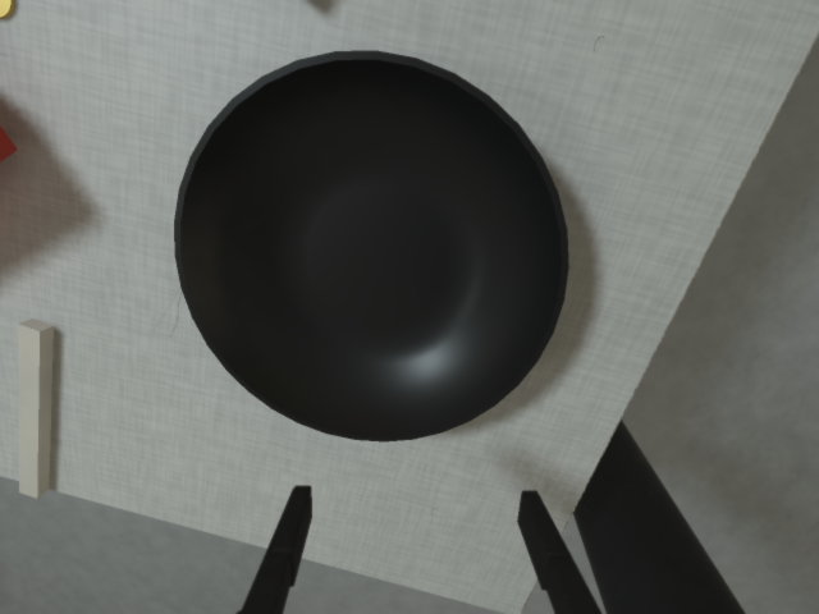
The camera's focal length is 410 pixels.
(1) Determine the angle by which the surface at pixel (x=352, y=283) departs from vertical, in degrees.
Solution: 90°
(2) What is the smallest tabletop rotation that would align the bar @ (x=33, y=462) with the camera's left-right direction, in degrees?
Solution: 71°
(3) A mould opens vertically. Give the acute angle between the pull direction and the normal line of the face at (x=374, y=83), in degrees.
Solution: 50°
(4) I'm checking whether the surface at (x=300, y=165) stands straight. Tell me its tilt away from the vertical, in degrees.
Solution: 60°
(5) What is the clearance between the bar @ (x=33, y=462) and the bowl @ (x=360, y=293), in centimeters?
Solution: 12.4 centimeters
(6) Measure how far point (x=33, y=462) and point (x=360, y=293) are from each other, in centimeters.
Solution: 26.7 centimeters
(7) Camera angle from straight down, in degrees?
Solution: 21°
